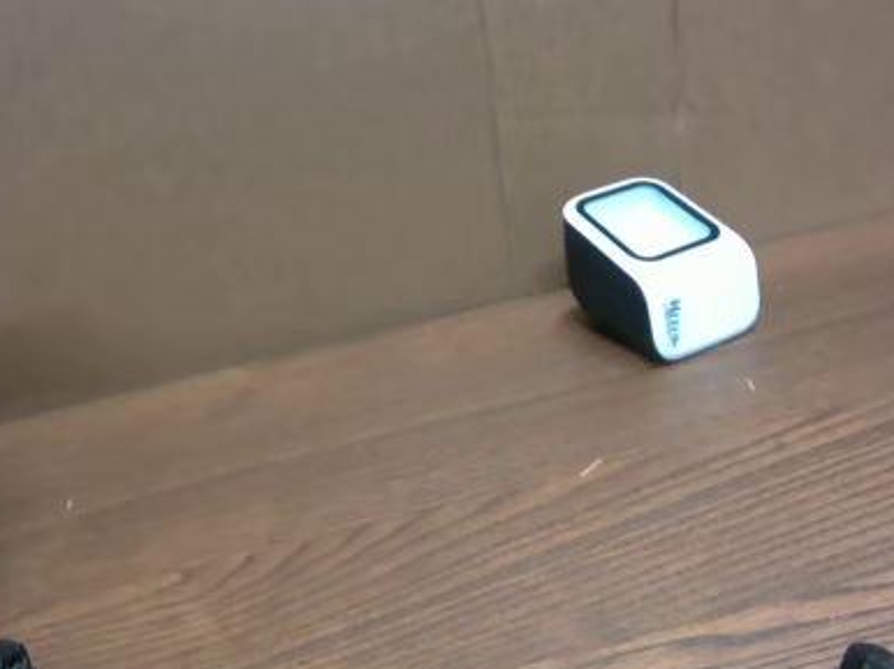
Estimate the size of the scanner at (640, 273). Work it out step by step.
Actual size ≈ 11.4 cm
Edge pixels: (577, 300), (735, 234)
Apparent size = √((735 − 577)² + (300 − 234)²) = 171 px
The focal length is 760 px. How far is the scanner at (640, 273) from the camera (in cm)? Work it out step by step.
Depth = focal length × actual size / apparent size = 760 × 11.4 / 171 = 50.7 cm
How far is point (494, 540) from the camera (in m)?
0.375
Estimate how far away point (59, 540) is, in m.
0.447
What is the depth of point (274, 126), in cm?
55.4
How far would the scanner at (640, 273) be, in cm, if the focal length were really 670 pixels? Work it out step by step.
Depth = focal length × actual size / apparent size = 670 × 11.4 / 171 = 44.7 cm
